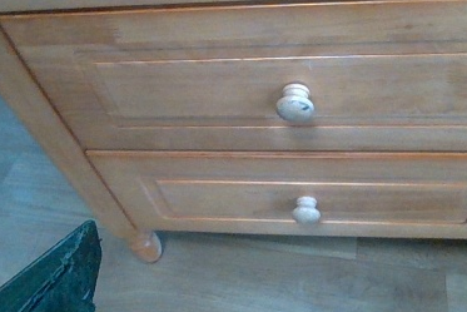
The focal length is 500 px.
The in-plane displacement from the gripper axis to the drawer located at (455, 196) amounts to 6.4 inches right and 7.7 inches down.
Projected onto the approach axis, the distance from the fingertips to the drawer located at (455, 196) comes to 10.2 inches.
